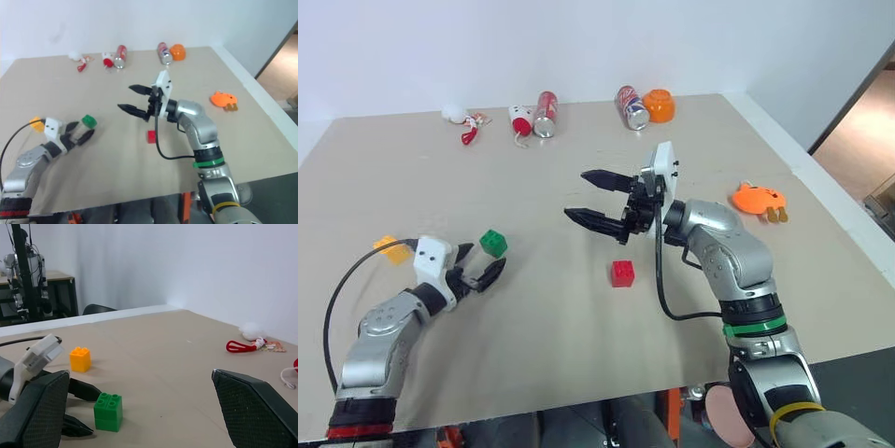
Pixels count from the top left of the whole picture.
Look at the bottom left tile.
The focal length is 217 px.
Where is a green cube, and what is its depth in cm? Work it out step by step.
Pixel: (108, 412)
Opposite edges: (108, 394), (108, 430)
Size in the image = 430 - 394 = 36 px
True size ≈ 4.7 cm
Depth = focal length · true size / size in the image = 217 · 4.7 / 36 = 28.3 cm
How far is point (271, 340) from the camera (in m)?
0.547
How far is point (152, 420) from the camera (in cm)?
29.6
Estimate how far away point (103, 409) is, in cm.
27.0
